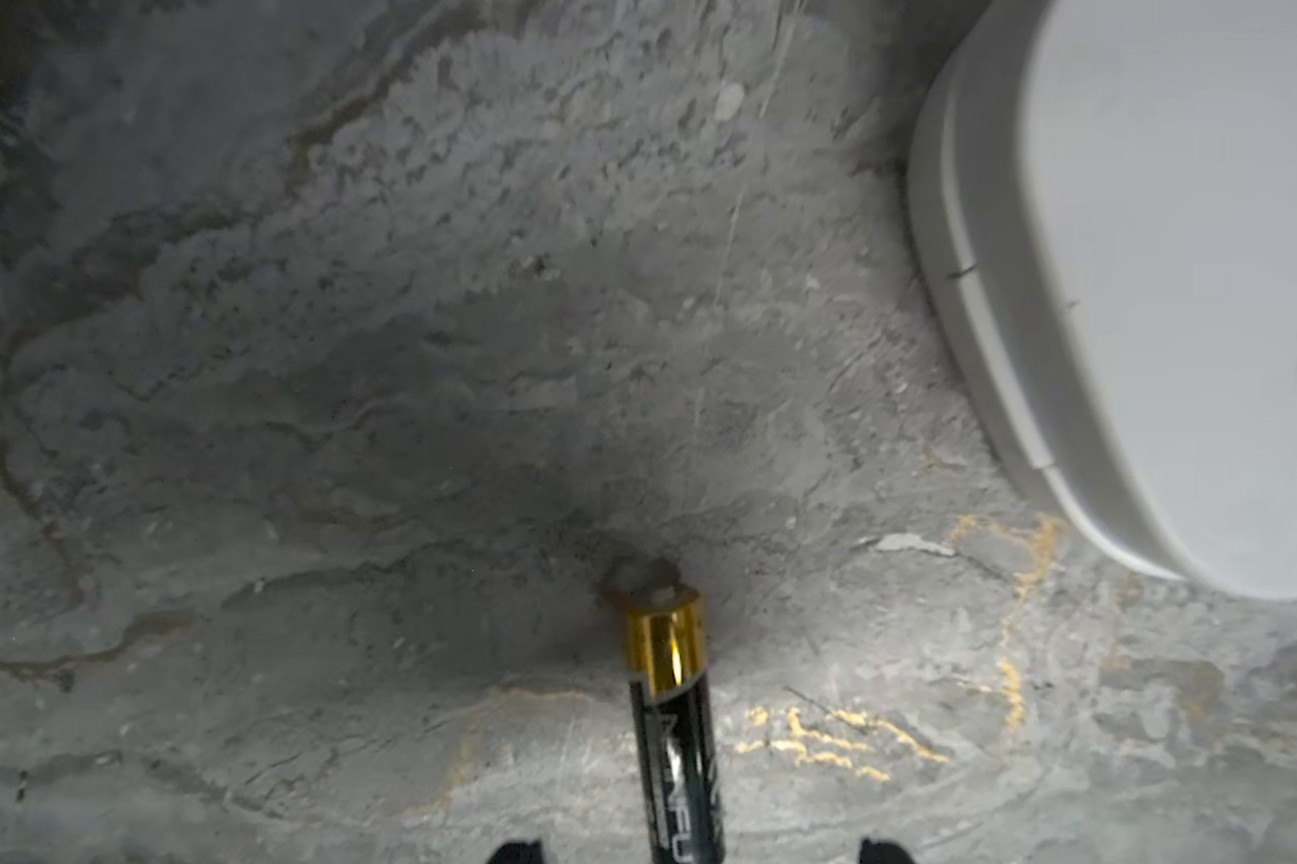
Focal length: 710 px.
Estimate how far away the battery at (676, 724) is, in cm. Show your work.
Real size ≈ 1.3 cm
Endpoints: (635, 731), (711, 719)
Size in the image = √((711 − 635)² + (731 − 719)²) = 77 px
Distance = focal length × real size / size in the image = 710 × 1.3 / 77 = 12.0 cm
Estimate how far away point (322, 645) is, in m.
0.129
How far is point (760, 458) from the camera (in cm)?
12.8
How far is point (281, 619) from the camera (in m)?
0.128
